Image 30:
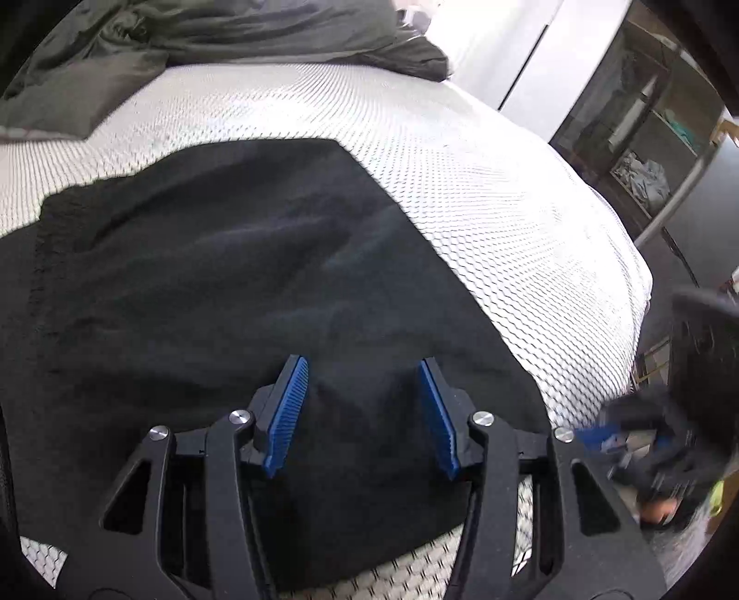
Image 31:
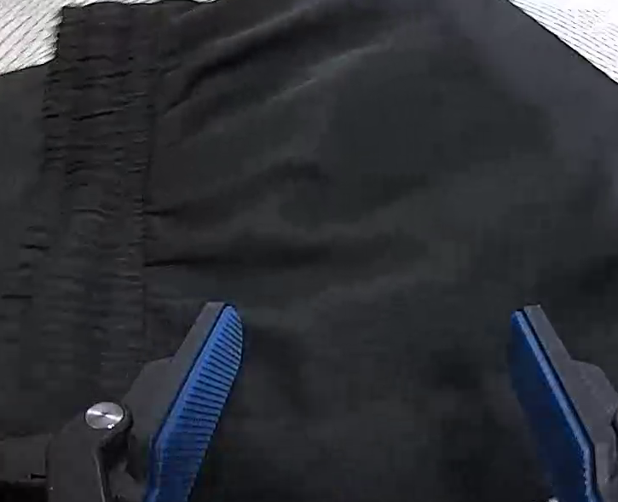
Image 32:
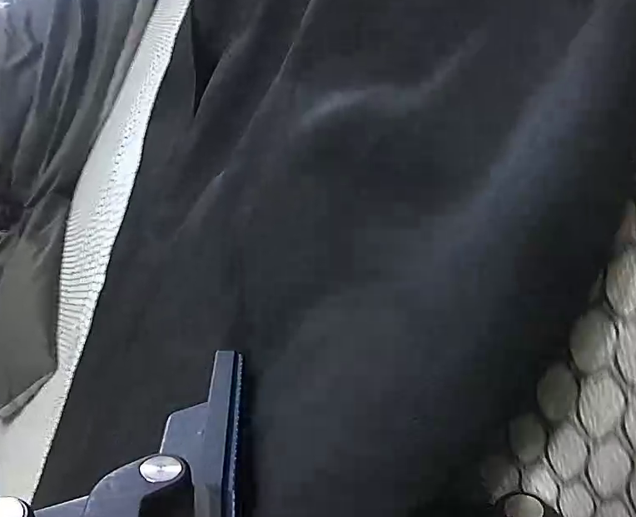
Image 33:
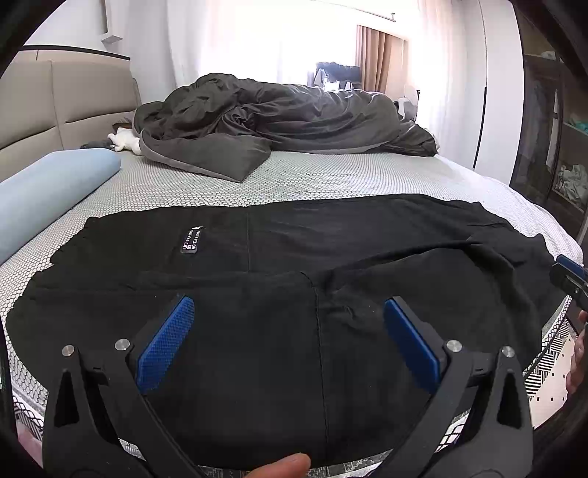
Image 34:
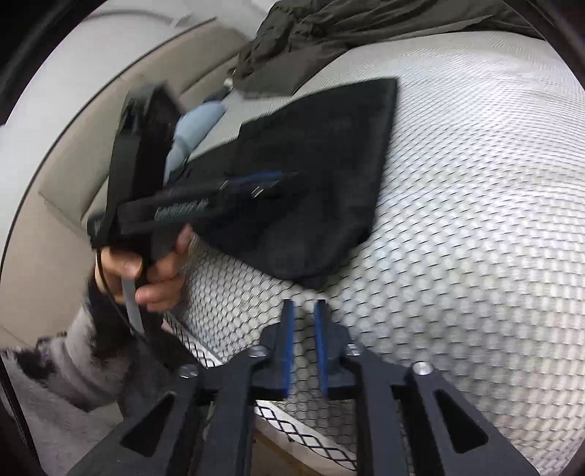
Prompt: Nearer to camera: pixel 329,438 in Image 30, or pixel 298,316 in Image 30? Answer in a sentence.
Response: Between pixel 329,438 in Image 30 and pixel 298,316 in Image 30, the one closer to the camera is pixel 329,438 in Image 30.

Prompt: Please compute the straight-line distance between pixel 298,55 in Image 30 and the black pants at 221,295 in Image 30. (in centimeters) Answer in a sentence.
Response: In the real scene, pixel 298,55 in Image 30 and the black pants at 221,295 in Image 30 are separated by 89.7 cm, point to point.

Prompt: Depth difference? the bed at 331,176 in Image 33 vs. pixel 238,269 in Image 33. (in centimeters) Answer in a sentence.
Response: The offset in depth of the bed at 331,176 in Image 33 relative to pixel 238,269 in Image 33 is 43.3 cm.

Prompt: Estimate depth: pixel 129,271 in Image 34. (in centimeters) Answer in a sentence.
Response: Relative to the camera, pixel 129,271 in Image 34 sits at a depth of 13.8 cm.

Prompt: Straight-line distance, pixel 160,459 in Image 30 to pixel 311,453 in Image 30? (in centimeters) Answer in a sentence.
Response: Going straight from pixel 160,459 in Image 30 to pixel 311,453 in Image 30 covers 7.2 cm.

